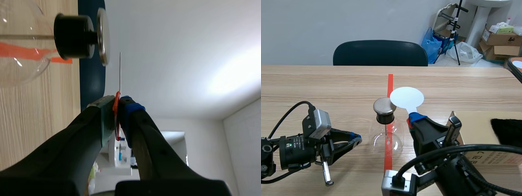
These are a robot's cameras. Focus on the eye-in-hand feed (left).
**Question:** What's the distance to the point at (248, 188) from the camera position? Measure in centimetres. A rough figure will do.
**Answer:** 214 cm

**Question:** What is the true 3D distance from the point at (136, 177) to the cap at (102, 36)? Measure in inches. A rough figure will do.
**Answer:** 105 in

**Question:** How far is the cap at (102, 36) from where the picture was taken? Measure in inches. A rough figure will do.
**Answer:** 5 in

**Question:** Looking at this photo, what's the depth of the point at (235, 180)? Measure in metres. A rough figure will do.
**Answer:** 2.39 m

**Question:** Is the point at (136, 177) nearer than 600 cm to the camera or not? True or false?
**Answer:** true

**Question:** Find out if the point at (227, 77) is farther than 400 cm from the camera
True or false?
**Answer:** false

